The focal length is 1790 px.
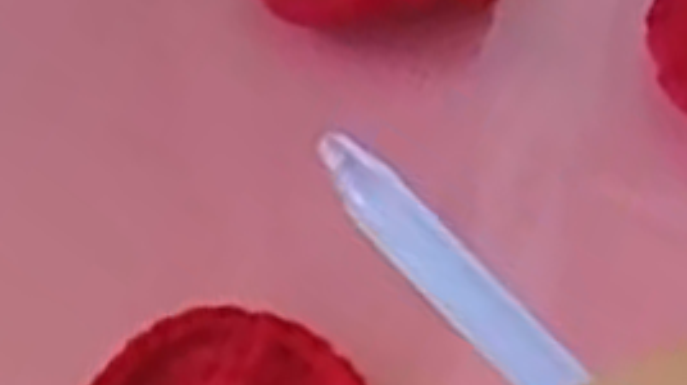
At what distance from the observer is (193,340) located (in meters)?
0.296

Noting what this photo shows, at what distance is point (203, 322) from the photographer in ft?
0.972

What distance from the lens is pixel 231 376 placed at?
0.294 m

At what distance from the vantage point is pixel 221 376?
0.965 feet

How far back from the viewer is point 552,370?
0.634ft
